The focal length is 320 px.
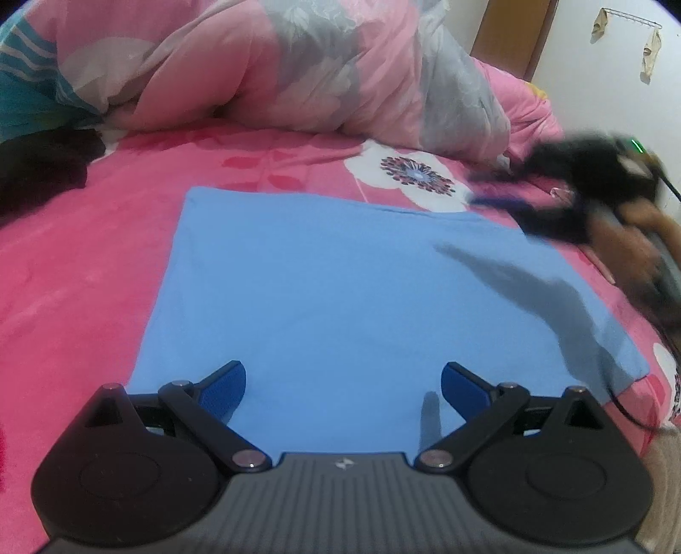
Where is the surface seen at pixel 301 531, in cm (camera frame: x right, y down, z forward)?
(-0.7, 3.9, 4.1)

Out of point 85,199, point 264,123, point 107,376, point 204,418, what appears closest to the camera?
point 204,418

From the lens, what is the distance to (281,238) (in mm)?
250

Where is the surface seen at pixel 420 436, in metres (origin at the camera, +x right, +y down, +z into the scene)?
(0.042, 0.077, 0.153)

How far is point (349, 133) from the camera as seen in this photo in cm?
51.5

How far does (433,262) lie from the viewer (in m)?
0.279

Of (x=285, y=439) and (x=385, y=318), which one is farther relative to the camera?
(x=385, y=318)

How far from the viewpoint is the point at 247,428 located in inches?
5.29

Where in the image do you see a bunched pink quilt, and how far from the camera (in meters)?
[298, 73], 0.359 meters

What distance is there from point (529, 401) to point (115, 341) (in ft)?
0.644

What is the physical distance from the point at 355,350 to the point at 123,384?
0.133m

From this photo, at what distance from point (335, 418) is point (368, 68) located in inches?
18.63

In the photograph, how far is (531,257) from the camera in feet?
1.147

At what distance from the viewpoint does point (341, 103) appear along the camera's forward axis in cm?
42.5

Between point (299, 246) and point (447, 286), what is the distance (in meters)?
0.126

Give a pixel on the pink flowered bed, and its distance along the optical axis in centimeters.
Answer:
[85, 264], 17.3 centimeters

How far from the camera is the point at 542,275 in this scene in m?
0.323

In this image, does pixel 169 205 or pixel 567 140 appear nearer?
pixel 567 140

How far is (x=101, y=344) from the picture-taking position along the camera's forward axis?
0.461 feet
